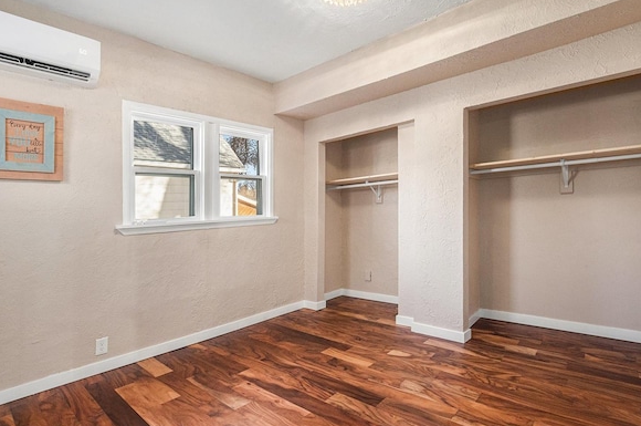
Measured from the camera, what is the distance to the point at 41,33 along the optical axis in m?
2.29

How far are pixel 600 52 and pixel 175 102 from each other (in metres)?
3.45

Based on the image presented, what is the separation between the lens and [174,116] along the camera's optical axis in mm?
3147

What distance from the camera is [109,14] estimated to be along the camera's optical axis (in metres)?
2.57

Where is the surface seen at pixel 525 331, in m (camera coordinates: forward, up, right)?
(3.19, -1.17, 2.03)

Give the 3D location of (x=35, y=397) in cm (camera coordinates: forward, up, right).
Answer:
(233, -126, -194)

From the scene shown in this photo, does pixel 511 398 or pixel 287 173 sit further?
pixel 287 173

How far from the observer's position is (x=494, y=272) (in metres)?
3.58

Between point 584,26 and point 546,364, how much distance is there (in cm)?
245

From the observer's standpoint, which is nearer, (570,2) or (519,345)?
(570,2)

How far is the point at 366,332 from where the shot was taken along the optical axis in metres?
3.35

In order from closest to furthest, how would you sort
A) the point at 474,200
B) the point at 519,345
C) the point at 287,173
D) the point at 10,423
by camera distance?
the point at 10,423, the point at 519,345, the point at 474,200, the point at 287,173

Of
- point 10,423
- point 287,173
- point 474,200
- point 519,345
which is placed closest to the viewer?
point 10,423

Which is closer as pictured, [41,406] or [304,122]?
[41,406]

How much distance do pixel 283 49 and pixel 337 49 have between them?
509 mm

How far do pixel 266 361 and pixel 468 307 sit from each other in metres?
1.91

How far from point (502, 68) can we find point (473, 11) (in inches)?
22.5

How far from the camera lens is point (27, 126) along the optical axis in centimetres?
238

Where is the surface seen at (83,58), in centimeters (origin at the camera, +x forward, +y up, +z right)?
(245, 110, -169)

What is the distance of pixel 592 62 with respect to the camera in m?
2.34

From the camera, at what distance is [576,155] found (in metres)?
2.75

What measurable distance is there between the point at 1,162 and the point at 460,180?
3.48 meters

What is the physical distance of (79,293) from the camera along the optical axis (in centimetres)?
257
